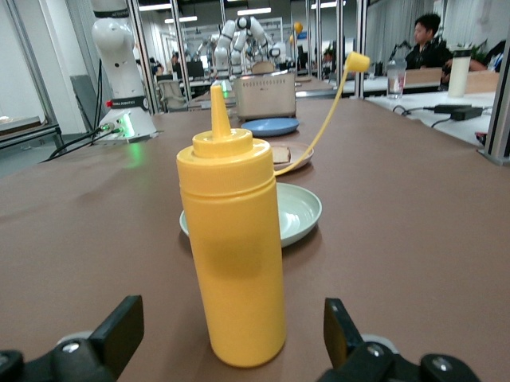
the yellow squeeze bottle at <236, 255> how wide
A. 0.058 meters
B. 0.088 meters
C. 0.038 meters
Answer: A.
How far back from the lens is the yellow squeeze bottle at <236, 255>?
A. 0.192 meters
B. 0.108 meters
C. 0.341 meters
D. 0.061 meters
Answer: A.
